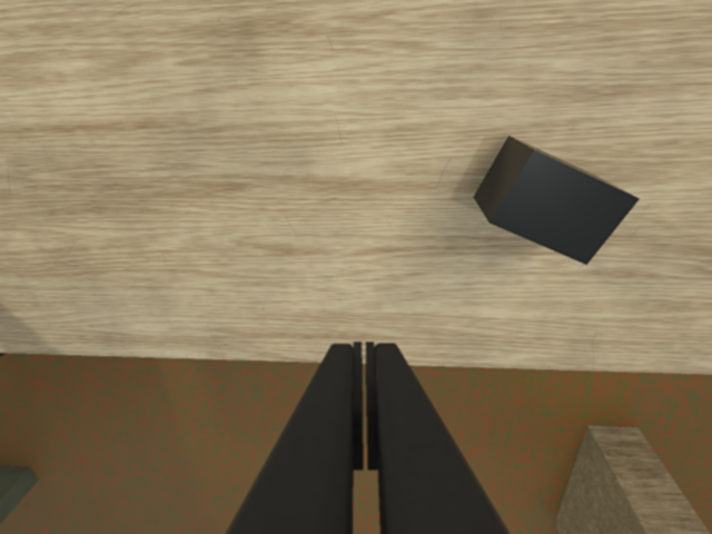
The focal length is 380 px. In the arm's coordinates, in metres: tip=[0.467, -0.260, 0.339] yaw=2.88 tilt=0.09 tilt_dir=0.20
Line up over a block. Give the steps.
Block: at (551, 201)
Where the gripper would land: (384, 159)
Offset right in the picture ≈ 0.112 m
Offset up in the picture ≈ -0.015 m
Picture right, in the arm's axes = (cos(yaw), sin(yaw)) = (cos(2.88), sin(2.88)) = (-0.966, 0.259)
Picture up, in the arm's axes = (-sin(yaw), cos(yaw)) = (-0.259, -0.966)
Move = offset right * picture right + offset up * picture up = 0.112 * (-0.966, 0.259) + (-0.015) * (-0.259, -0.966) = (-0.104, 0.043) m
Goal = tip + move = (0.467, -0.260) + (-0.104, 0.043) = (0.363, -0.217) m
Distance to move = sqrt((-0.104)^2 + 0.043^2) = 0.113 m
Lined up before moving (within 0.02 m)? 0.113 >= 0.02, so no
